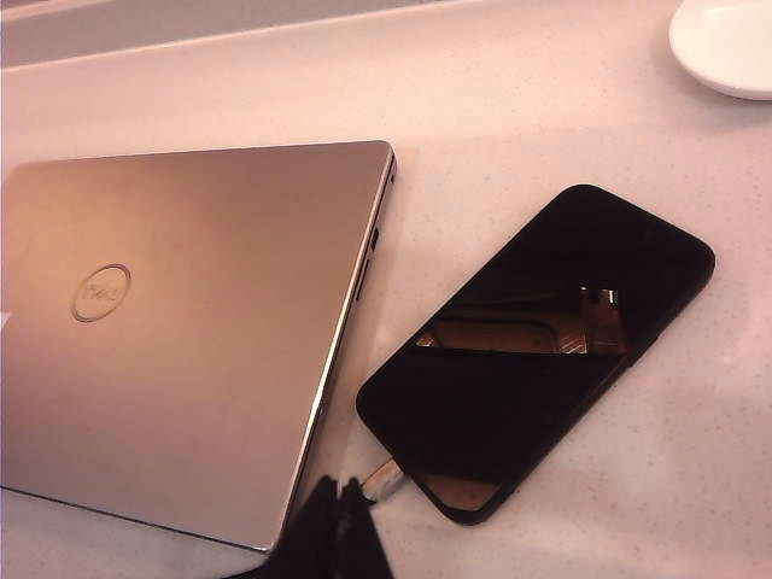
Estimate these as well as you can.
need width of the phone
Answer in inches. Answer in JSON.
Answer: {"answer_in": 3.1}
From the camera's point of view, which is nearer: the phone or the white dish? Answer in JSON.
Answer: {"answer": "phone"}
Compute the norm of the vector from the phone seen at (x=497, y=376) to the white dish seen at (x=719, y=36). Answer in inches. Answer in JSON.
Answer: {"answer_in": 9.3}
Along its longest axis, how long is the phone in inches? Answer in JSON.
Answer: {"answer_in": 6.5}
